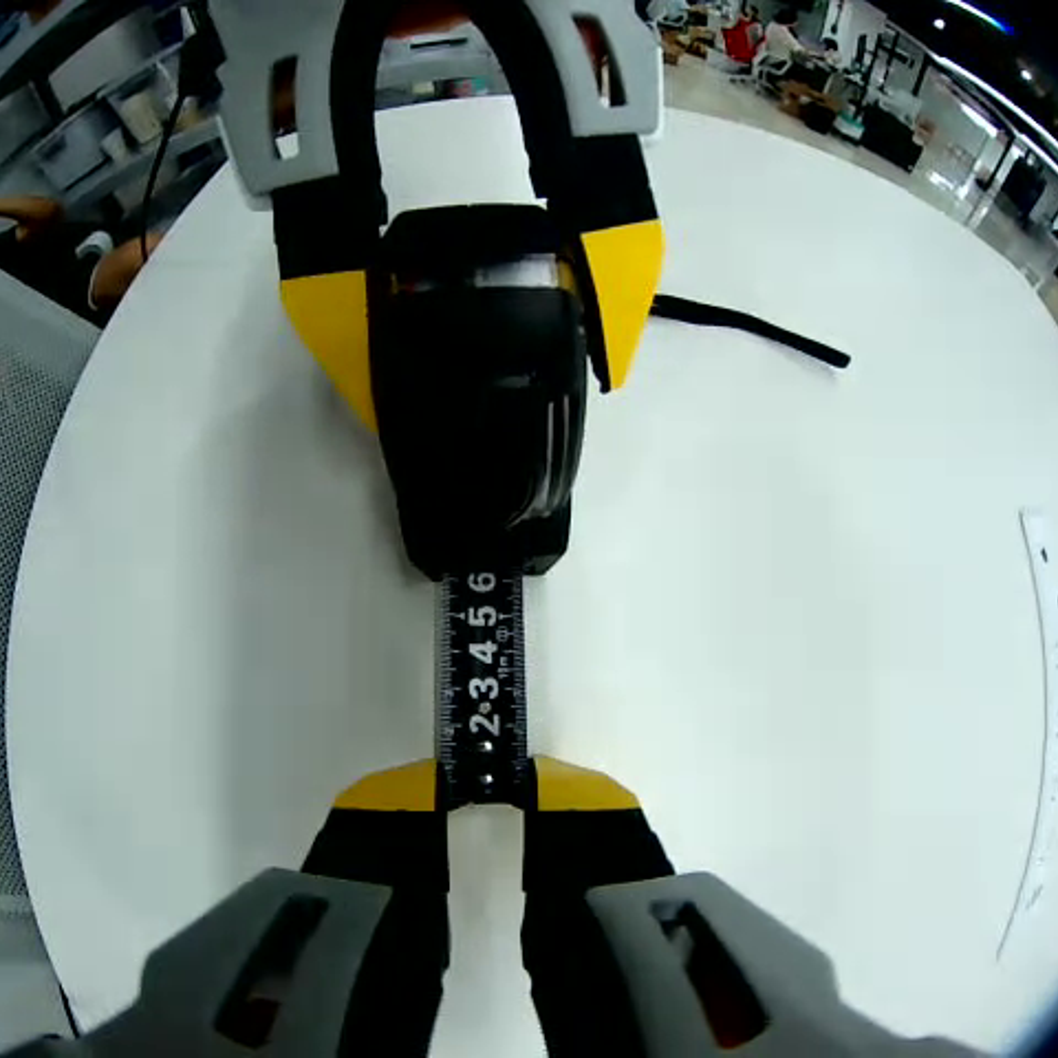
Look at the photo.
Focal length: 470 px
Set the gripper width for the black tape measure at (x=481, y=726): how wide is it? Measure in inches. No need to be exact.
1 in wide.
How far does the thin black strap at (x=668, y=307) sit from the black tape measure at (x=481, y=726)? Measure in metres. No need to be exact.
Best guess: 0.18 m.
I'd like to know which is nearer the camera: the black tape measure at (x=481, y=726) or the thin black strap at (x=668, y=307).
The black tape measure sits closer.
